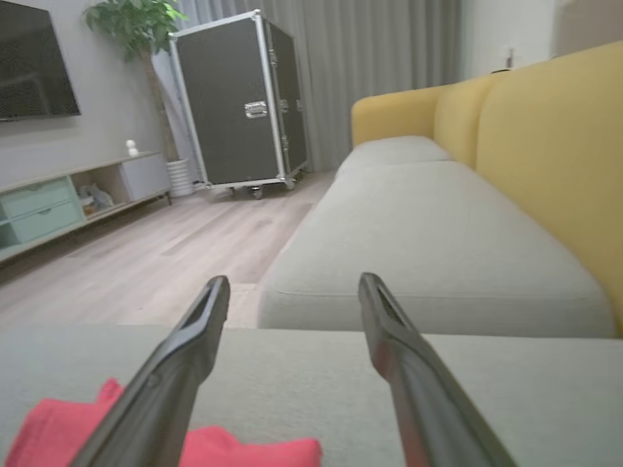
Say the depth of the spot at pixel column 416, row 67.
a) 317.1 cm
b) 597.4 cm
a

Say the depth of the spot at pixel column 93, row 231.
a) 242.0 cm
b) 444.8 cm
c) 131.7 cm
a

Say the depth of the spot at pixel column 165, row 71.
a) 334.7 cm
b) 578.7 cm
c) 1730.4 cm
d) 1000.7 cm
a

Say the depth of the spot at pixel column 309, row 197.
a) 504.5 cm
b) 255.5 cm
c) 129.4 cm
b

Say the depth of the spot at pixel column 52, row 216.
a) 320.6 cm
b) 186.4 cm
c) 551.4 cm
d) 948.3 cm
b

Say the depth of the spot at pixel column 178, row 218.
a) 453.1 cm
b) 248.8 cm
b

